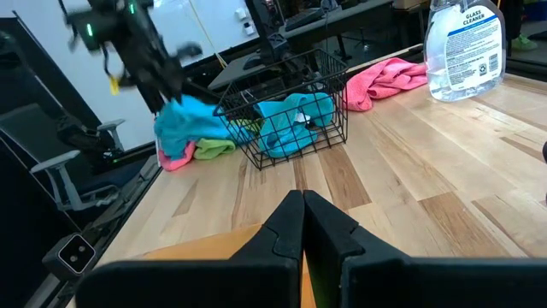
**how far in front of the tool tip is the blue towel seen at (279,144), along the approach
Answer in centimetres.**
35.8

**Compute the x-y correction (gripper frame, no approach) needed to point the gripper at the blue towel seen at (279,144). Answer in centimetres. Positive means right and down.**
-0.8, 9.5

